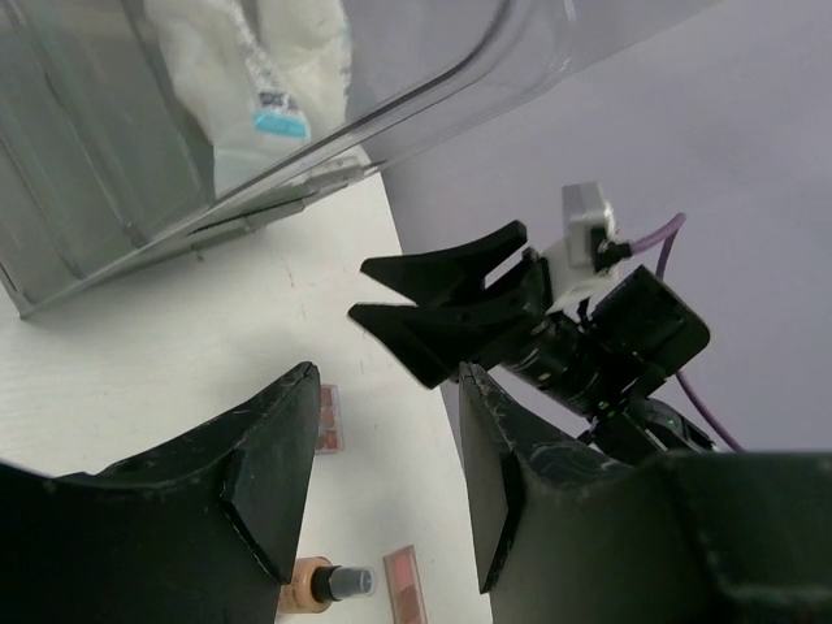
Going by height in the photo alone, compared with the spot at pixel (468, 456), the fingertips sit higher.
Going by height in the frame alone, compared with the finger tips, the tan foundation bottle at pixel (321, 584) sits lower.
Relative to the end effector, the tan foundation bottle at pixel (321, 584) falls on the left.
